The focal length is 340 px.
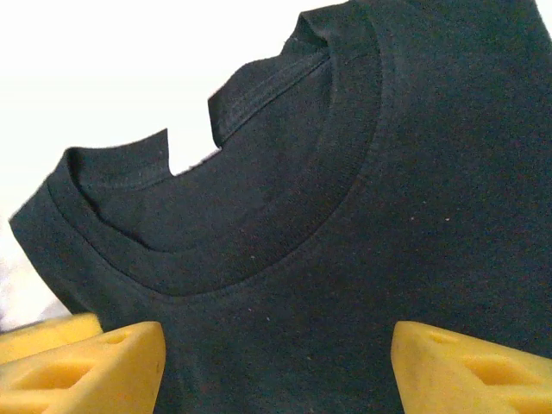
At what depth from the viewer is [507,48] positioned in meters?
0.14

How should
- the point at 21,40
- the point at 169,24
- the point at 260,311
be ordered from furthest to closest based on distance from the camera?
1. the point at 21,40
2. the point at 169,24
3. the point at 260,311

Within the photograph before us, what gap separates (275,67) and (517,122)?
0.368 ft

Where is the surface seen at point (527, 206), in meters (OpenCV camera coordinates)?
(0.102, -0.002, 0.137)

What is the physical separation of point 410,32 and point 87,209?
197 mm

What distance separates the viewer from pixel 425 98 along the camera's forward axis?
0.15 meters

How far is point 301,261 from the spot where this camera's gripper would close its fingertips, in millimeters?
68

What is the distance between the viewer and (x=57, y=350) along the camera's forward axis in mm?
73

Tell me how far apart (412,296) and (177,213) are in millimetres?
129

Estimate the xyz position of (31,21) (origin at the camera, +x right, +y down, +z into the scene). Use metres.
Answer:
(-0.166, -0.128, 0.228)

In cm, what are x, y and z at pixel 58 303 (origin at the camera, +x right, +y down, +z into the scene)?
(-14.6, 6.2, 22.5)

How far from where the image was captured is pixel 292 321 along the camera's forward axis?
0.16 m

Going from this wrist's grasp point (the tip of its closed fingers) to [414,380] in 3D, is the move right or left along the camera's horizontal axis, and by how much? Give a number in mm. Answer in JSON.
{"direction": "right", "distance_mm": 32}

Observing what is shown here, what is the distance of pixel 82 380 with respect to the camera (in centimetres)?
6.2

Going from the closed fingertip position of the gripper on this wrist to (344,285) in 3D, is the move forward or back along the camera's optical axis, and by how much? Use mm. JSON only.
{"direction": "forward", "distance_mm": 63}

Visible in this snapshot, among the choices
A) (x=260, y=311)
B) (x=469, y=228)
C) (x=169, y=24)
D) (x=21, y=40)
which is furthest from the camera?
(x=21, y=40)

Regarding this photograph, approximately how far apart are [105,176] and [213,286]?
10.3 cm

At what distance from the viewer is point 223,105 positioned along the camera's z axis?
0.18 m

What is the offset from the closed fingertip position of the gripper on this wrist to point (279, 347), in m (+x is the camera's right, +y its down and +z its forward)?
(0.001, 0.031, 0.072)

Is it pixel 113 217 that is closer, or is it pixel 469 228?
pixel 469 228

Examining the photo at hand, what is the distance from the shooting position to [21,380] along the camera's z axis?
0.06 metres

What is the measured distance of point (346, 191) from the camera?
155 mm

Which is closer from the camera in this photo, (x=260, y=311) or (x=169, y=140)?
(x=260, y=311)

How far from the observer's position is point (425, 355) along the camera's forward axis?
0.07 meters

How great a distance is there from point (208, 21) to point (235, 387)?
0.20 m

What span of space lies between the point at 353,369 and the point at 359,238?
0.06 meters

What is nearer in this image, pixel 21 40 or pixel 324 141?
pixel 324 141
